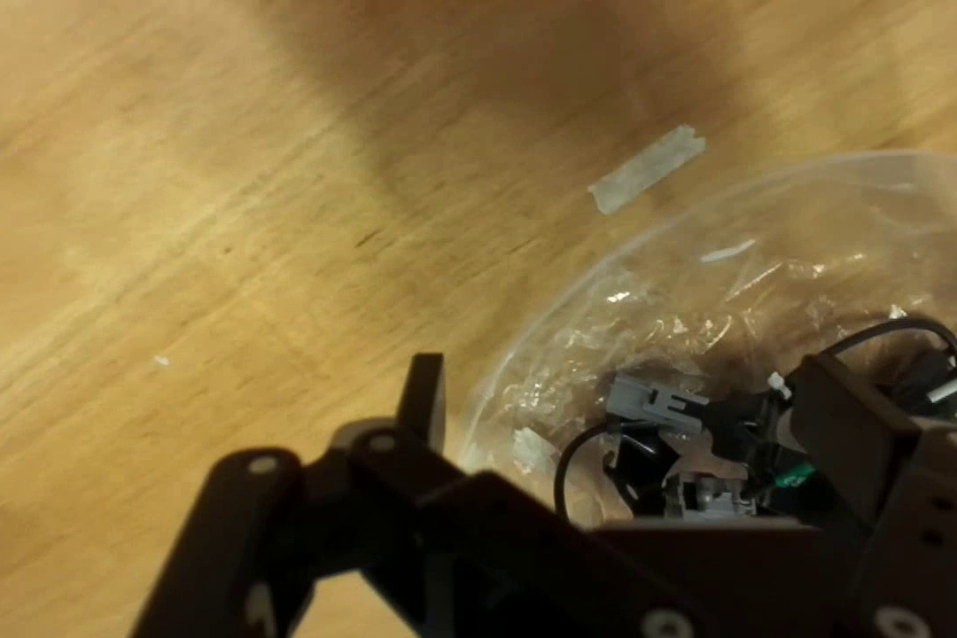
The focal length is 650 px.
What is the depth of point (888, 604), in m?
0.071
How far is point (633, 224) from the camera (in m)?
0.240
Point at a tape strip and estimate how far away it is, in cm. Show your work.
Position in the image: (678, 147)
Edge pixels: (595, 203), (695, 135)
Span in pixels = √((695 - 595)² + (203 - 135)²) = 121 px
Physical span ≈ 4.1 cm
Distance from the camera = focal length × physical span / span in pixels = 650 × 4.1 / 121 = 22.0 cm
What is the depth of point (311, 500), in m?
0.108
